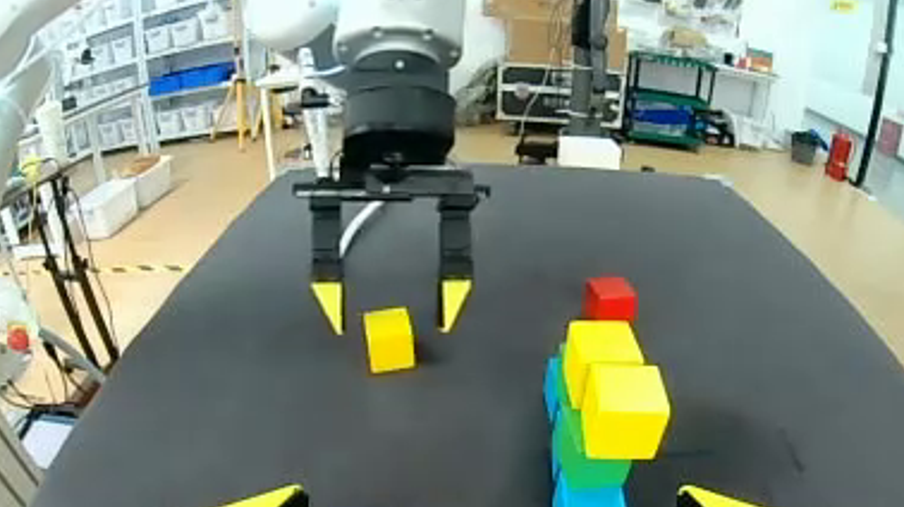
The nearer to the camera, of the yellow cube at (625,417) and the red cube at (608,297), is the yellow cube.
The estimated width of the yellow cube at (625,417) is 3.4 cm.
